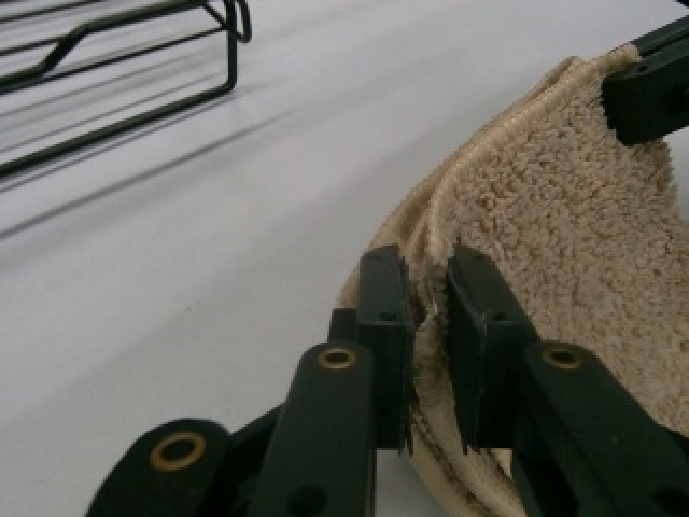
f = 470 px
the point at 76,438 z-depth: 13.4 centimeters
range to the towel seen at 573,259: 11.8 centimeters
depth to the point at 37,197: 17.6 centimeters
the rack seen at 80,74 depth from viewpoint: 21.5 centimeters
